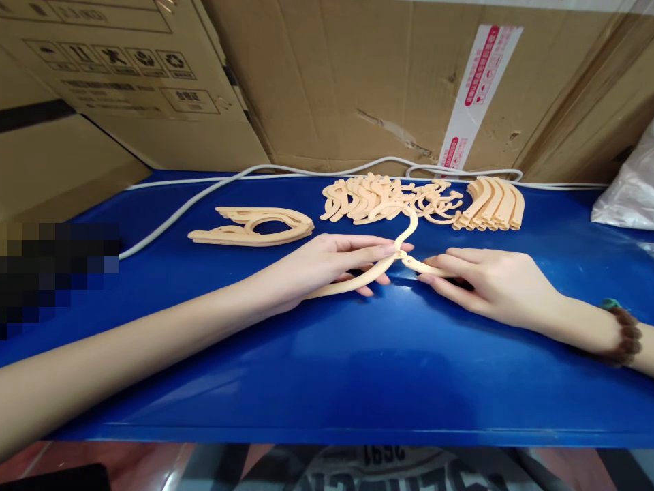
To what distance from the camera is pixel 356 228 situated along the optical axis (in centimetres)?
29.0

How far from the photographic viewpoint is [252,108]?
334 mm

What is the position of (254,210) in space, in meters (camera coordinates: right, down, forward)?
(-0.088, -0.060, 0.325)

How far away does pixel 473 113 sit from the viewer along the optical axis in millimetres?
250

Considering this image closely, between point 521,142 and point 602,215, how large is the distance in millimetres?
189

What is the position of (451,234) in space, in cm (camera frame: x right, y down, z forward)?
(17.5, -2.1, 27.8)

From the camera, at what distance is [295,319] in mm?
215

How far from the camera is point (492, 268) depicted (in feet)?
0.482

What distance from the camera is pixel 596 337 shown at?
0.120 m

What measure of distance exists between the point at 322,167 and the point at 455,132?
223mm

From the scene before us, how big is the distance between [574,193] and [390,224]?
1.075 ft

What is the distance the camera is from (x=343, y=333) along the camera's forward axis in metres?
0.199

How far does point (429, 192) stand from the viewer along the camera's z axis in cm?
29.9

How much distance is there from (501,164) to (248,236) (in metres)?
0.407

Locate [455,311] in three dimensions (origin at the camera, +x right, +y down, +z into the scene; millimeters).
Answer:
(117, 82, 182)

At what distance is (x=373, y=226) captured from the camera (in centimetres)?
28.8
